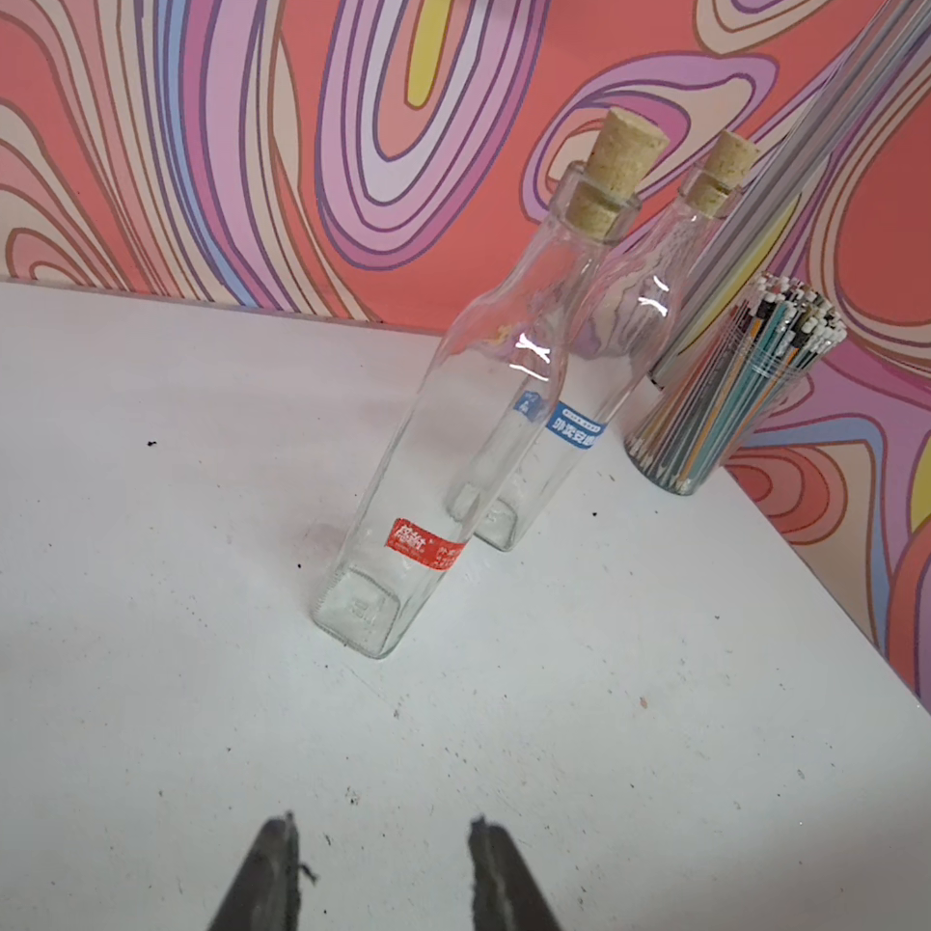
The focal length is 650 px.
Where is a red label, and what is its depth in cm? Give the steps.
Location: (407, 540)
Edge pixels: (391, 532), (455, 560)
Size in pixels = √((455 − 391)² + (560 − 532)²) = 70 px
Actual size ≈ 3.4 cm
Depth = focal length × actual size ÷ size in pixels = 650 × 3.4 ÷ 70 = 31.6 cm
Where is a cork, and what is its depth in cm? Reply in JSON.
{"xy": [626, 147], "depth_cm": 21.5}
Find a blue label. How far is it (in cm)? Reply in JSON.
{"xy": [581, 424], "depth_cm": 40.3}
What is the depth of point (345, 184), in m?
0.558
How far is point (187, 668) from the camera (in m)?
0.333
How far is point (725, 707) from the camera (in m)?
0.462
